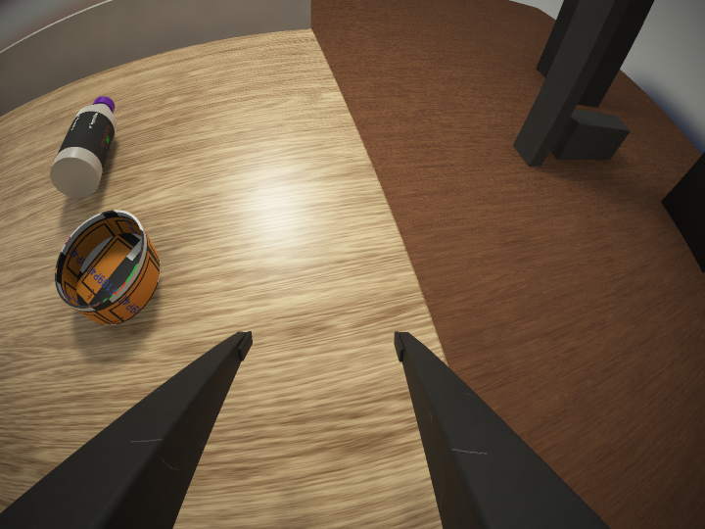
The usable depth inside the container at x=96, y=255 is 2.7 cm.
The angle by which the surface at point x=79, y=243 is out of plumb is 2°.
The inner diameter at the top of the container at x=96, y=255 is 7.9 cm.
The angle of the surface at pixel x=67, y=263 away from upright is 1°.
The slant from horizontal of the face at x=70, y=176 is 90°.
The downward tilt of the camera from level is 59°.
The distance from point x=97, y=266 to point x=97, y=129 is 14.9 cm.
